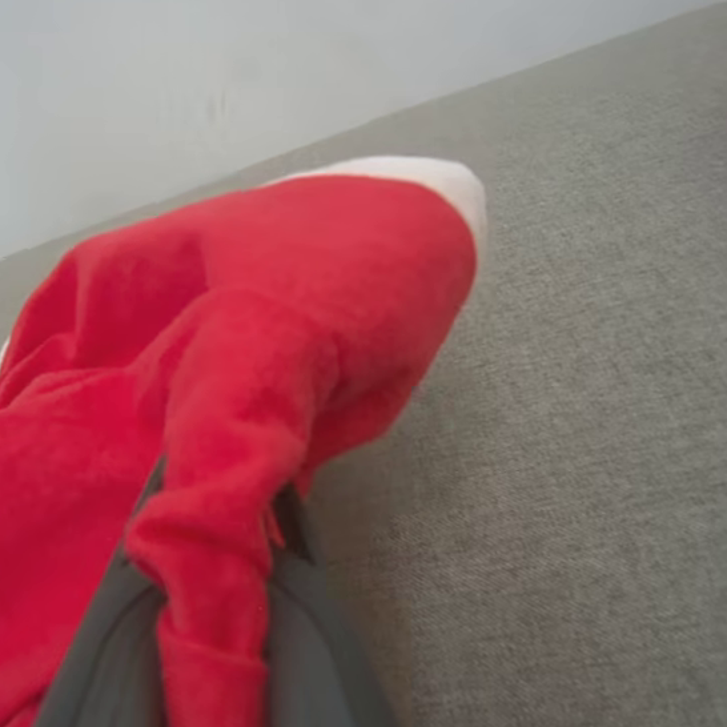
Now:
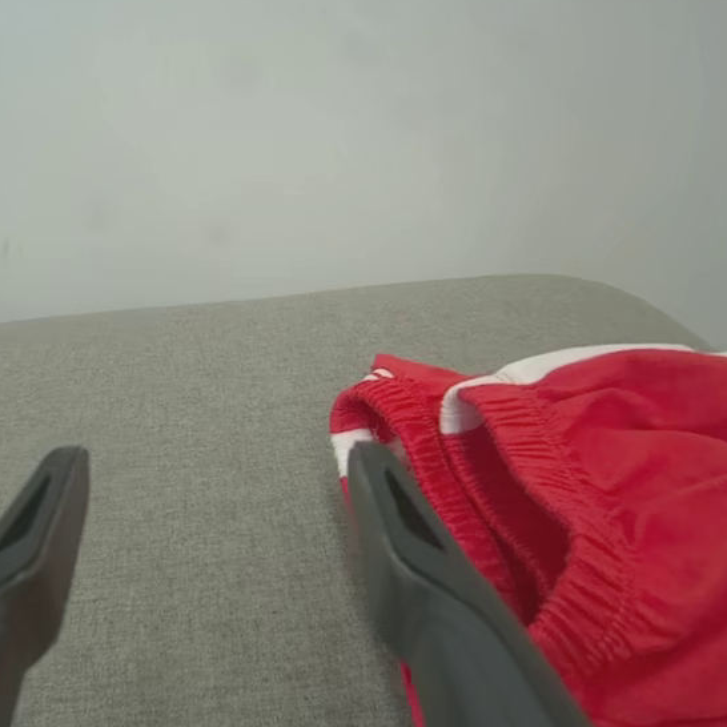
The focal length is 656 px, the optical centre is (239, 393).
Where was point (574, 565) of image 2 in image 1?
moved
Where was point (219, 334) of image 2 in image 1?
[506, 98]
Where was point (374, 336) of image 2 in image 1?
[713, 51]
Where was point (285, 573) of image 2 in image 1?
[721, 299]
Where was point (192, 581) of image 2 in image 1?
[596, 328]
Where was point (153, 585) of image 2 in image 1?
[548, 339]
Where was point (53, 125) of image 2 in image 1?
out of view
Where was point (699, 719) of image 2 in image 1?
moved
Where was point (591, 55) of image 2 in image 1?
out of view
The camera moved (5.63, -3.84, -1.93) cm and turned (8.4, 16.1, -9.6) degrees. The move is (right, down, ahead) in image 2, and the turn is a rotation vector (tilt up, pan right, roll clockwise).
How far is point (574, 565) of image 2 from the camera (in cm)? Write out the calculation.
Match in image 1: it moved, so can't triangulate
Depth by eye ≈ 12.4 cm
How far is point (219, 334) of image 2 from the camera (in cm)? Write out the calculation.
Match in image 1: (506, 98)
Lens distortion: small
Without the rotation = (506, 98) rotated by (-8.4, -16.1, 9.6) degrees = (333, 252)
Shift in x = 333 - 219 = 114 px
Pixels from centre = 333 - 239 = 94 px
Depth = (focal length · move right - pixels from centre · move ahead) / shift = (656 · 5.63 - 94 · (-1.93)) / 114 = (3693.28 - (-181.42)) / 114 = 3874.7 / 114 = 34.0 cm
